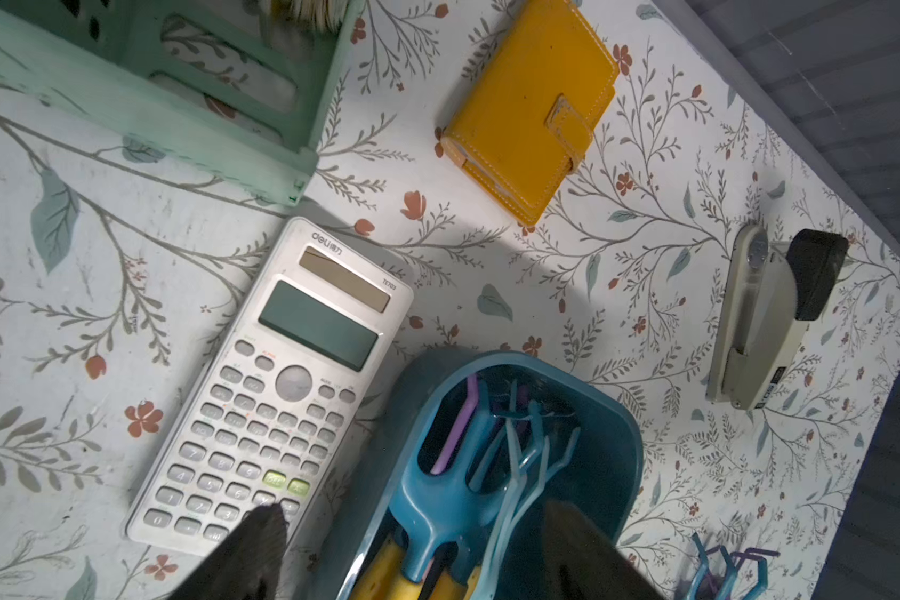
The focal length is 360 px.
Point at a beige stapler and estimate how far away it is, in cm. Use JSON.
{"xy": [780, 283], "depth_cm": 29.0}
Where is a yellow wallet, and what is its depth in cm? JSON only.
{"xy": [517, 134], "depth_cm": 20.3}
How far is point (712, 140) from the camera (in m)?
0.285
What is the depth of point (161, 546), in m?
0.175
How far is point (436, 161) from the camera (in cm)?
20.9
